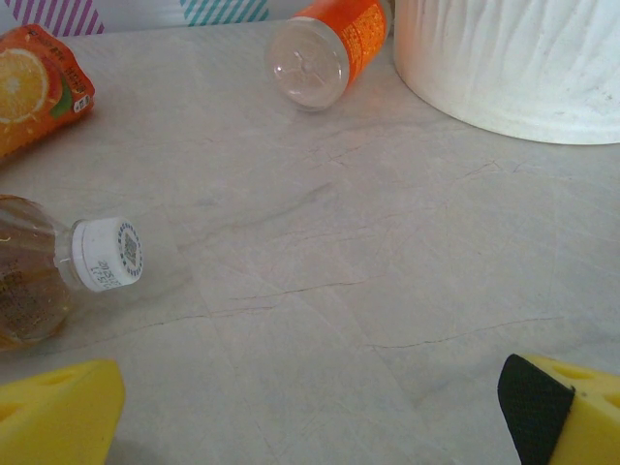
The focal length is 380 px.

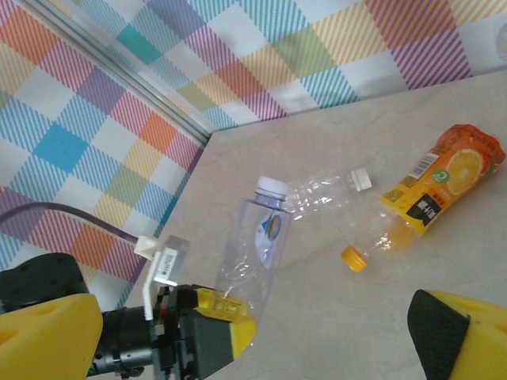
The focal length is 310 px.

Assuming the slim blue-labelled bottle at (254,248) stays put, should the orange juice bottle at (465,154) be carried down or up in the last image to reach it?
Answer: down
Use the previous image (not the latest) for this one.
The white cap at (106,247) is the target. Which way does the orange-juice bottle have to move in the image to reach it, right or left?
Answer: left
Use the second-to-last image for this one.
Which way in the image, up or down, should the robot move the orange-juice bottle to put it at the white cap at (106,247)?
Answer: down
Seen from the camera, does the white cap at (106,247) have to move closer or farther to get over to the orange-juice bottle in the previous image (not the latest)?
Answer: farther
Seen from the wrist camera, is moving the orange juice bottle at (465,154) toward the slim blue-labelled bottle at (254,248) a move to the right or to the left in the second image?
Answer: left
